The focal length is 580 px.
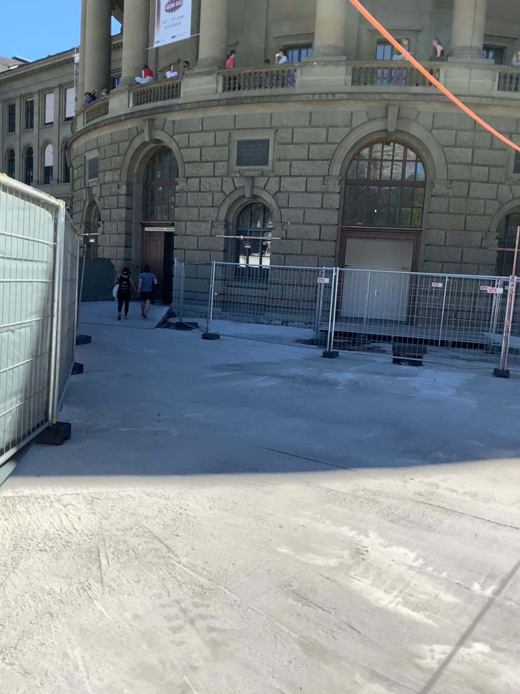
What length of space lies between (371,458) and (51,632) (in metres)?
3.17

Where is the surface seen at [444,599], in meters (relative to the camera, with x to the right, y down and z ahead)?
(0.89, 1.24, 2.80)

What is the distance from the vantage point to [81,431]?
15.8ft

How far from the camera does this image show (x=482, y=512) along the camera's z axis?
393 cm

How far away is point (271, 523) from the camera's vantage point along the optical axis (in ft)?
11.5

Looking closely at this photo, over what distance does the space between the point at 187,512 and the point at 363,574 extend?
1171 millimetres

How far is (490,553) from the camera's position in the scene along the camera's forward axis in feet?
11.0

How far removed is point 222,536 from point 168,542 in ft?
1.03

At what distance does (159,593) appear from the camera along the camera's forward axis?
104 inches

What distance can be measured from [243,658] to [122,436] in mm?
2820

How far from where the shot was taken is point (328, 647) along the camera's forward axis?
2.37 m

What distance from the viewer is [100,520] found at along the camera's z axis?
3.36m

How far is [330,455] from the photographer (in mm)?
4918

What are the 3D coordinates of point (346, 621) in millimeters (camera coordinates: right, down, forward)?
(381, 1227, 2561)

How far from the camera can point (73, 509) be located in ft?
11.4

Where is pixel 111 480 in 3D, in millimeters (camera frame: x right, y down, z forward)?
(-1057, 949, 4051)
